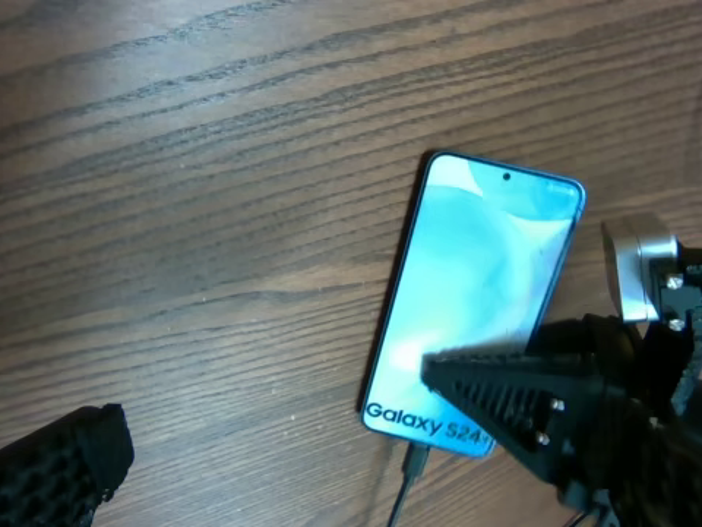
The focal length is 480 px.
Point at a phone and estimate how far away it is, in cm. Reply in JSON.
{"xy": [496, 211], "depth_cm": 23.4}
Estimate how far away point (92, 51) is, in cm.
15.9
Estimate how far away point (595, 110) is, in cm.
26.9
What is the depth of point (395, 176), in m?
0.227
